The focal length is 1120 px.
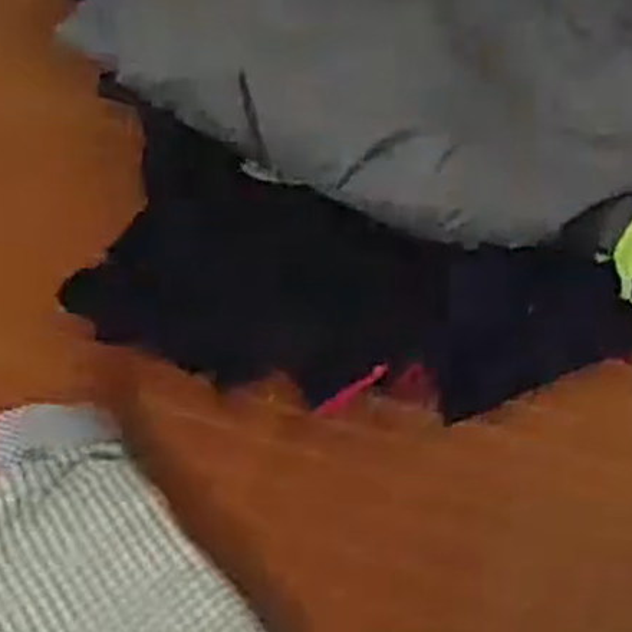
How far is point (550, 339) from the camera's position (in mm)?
811

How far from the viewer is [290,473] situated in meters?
0.766

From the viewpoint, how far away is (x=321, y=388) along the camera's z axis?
0.796 m

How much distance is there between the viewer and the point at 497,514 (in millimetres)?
742

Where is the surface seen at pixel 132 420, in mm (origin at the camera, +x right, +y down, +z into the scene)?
(-123, 70, 780)

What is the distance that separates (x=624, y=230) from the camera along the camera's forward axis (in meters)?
0.826

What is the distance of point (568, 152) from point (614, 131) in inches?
1.50

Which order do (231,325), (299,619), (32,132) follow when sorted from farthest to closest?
(32,132), (231,325), (299,619)

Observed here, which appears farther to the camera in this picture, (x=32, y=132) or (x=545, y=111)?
(x=32, y=132)

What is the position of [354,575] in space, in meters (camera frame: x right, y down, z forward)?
(0.025, 0.165, 0.736)

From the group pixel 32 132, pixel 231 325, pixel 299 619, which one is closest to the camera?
pixel 299 619

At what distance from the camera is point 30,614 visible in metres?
0.677

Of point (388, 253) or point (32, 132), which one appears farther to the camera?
point (32, 132)

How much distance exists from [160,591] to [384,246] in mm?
287

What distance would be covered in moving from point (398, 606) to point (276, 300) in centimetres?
22.6

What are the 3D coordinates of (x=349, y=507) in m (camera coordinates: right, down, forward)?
(0.023, 0.126, 0.755)

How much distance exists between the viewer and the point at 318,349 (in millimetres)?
805

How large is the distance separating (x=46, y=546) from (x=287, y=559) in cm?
15.0

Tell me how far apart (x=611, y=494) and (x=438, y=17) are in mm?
357

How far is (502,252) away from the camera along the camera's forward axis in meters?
0.817

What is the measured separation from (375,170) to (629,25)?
0.218m

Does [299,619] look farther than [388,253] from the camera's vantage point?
No

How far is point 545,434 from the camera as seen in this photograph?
771mm
